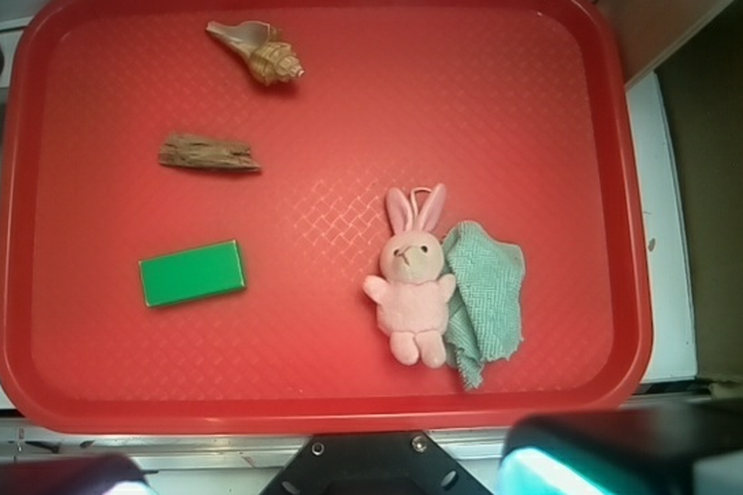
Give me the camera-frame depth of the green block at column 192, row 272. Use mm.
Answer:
272 mm or so.
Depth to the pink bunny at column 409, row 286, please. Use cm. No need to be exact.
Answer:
About 25 cm from the camera.
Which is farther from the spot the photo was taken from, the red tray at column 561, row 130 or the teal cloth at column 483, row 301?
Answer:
The red tray, I'd say.
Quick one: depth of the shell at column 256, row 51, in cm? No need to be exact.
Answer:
Its depth is about 27 cm.
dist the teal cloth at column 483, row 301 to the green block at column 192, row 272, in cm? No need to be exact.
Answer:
My estimate is 17 cm.
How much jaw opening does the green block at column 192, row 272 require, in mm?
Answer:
About 30 mm across.
